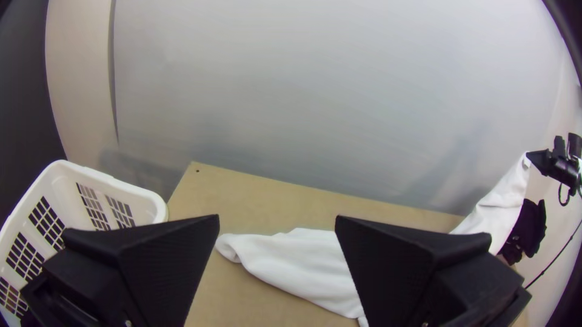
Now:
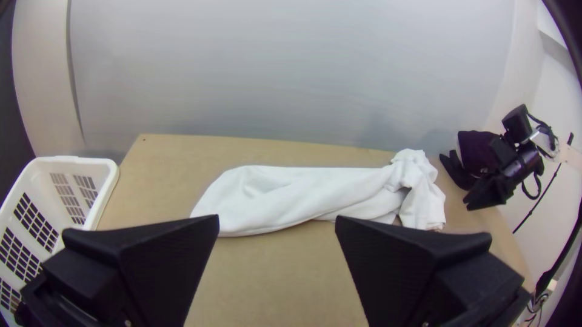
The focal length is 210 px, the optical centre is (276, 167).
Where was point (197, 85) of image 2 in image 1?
[263, 114]
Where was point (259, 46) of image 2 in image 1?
[341, 85]
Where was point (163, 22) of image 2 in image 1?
[233, 32]
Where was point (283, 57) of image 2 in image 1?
[363, 102]
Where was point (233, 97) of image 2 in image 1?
[301, 134]
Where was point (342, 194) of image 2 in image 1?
hidden
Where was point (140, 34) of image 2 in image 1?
[202, 40]
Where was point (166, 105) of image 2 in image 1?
[223, 129]
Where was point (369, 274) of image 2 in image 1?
on the gripper
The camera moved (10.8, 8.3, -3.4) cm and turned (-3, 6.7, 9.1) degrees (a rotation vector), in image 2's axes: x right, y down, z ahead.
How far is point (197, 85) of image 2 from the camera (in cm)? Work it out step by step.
In image 1: (263, 114)
Lens distortion: too large to triangulate
Estimated depth: about 51.6 cm
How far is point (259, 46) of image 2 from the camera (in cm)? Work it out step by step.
In image 1: (341, 85)
Lens distortion: too large to triangulate
Estimated depth: about 47.3 cm
